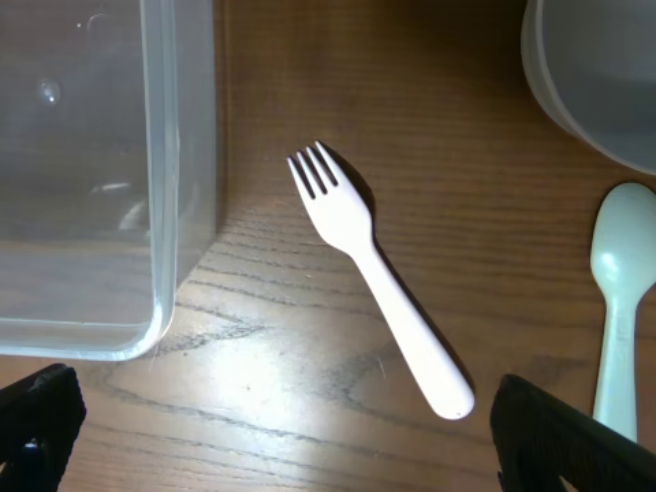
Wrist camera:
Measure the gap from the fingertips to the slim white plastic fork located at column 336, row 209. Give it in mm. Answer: 131 millimeters
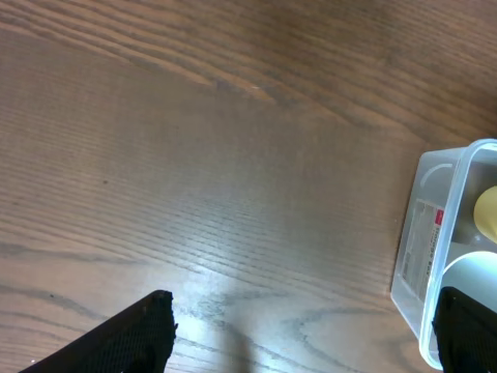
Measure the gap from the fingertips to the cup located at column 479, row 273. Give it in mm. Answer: 251 millimeters
